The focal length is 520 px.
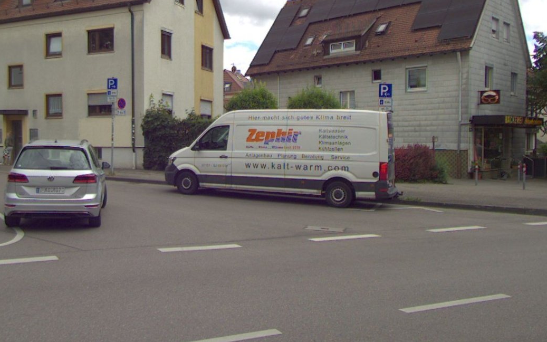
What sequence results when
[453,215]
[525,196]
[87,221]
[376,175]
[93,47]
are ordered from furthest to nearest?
[93,47] > [525,196] > [376,175] > [453,215] > [87,221]

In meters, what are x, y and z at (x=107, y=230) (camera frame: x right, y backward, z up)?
(-2.85, -8.67, -0.99)

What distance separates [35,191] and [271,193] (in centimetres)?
818

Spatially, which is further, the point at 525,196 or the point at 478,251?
the point at 525,196

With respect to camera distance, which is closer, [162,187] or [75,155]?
[75,155]

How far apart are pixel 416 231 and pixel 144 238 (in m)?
5.03

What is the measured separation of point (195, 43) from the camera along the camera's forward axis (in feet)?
86.9

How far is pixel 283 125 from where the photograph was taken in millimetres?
14522

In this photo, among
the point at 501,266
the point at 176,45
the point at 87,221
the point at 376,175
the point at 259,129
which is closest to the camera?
the point at 501,266

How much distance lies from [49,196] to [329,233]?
4.94 meters

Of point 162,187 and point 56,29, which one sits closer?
point 162,187

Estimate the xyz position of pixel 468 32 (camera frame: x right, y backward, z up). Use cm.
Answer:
(955, -2768, 670)

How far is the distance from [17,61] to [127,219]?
1788 cm

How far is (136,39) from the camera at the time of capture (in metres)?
21.5

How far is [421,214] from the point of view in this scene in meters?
12.8

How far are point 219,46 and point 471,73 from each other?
13.2m

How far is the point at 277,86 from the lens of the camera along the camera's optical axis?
115 feet

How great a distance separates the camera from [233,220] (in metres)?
10.5

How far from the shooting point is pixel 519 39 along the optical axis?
3372 centimetres

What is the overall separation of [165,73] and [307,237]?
649 inches

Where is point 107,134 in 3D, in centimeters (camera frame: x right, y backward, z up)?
(-739, -2229, 156)

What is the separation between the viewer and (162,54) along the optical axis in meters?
23.3

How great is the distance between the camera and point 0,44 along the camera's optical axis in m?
23.8
